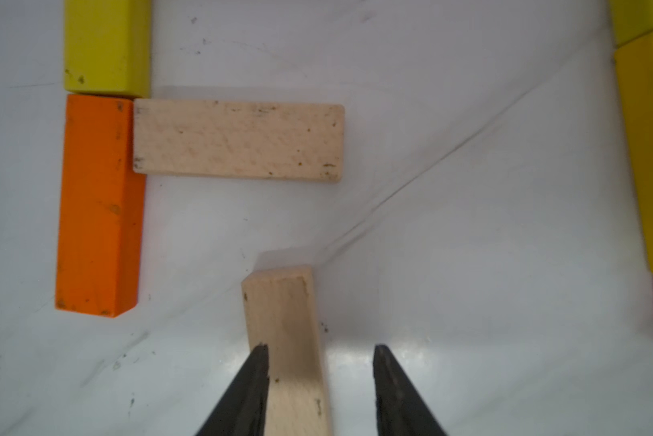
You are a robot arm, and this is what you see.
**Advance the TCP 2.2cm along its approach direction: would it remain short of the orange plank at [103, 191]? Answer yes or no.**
Yes.

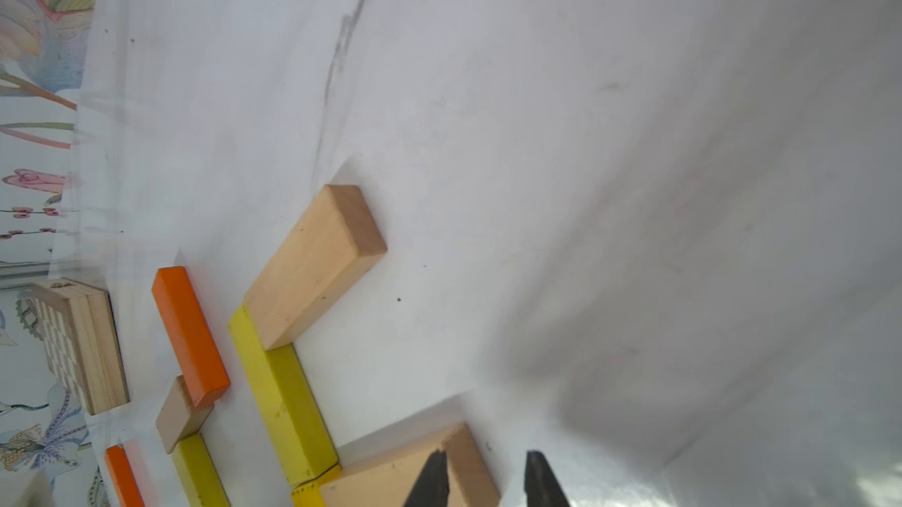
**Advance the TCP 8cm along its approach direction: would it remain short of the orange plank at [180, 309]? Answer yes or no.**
Yes.

